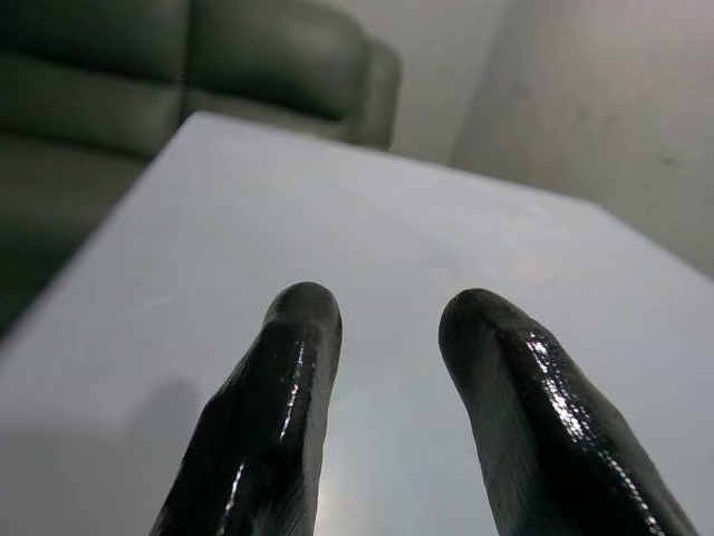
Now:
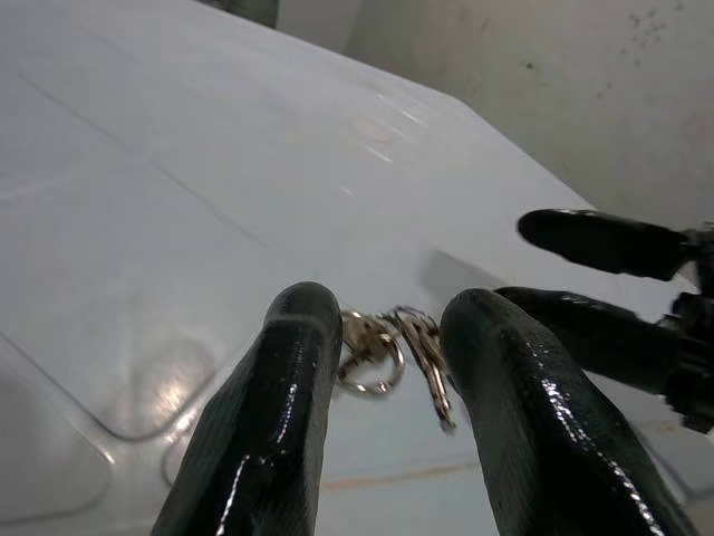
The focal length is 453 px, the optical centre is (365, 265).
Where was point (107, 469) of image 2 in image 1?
out of view
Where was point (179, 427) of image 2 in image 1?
out of view
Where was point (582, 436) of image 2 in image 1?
on the gripper
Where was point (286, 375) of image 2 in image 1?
on the gripper
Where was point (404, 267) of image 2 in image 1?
hidden
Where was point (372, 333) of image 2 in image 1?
out of view
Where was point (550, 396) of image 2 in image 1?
on the gripper
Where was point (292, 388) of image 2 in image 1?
on the gripper
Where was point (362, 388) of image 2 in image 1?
out of view
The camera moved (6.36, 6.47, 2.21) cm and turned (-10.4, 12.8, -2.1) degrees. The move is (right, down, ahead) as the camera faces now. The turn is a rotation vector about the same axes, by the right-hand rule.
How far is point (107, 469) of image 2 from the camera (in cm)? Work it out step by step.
In image 1: out of view, so can't triangulate
Depth ≈ 11.3 cm
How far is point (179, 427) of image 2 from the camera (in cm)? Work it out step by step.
In image 1: out of view, so can't triangulate
Depth ≈ 13.0 cm
